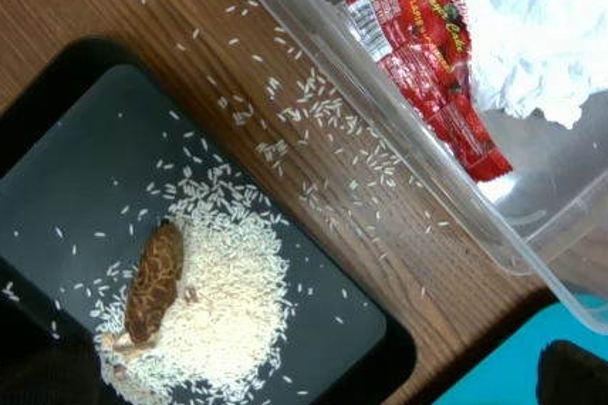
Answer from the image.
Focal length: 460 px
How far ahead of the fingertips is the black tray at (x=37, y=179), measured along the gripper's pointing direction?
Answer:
Around 19 cm to go.
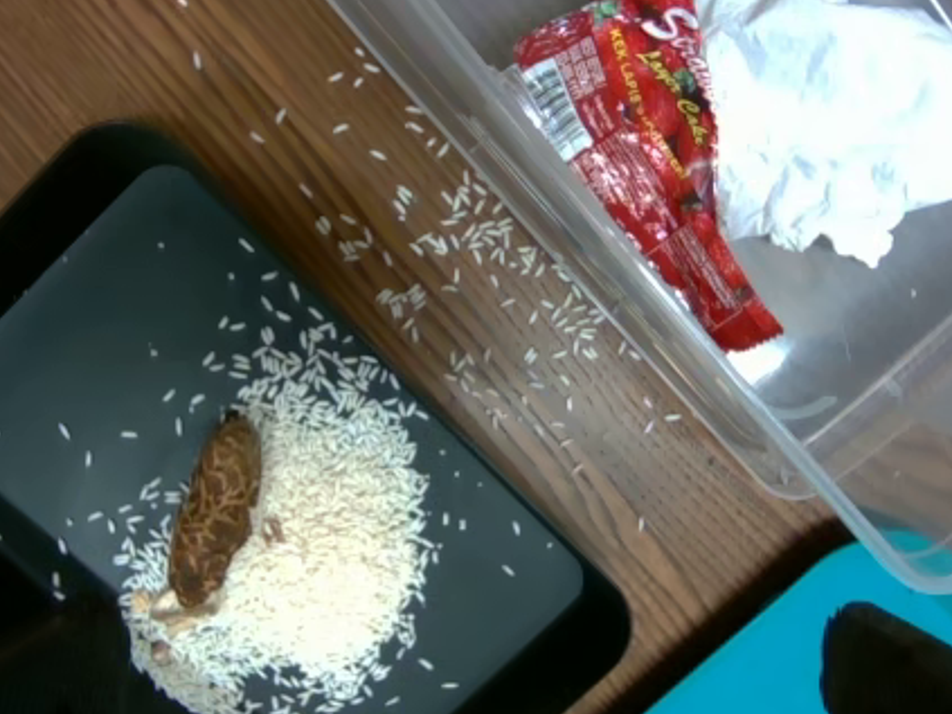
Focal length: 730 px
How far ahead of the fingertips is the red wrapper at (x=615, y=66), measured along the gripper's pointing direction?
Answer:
Around 19 cm to go.
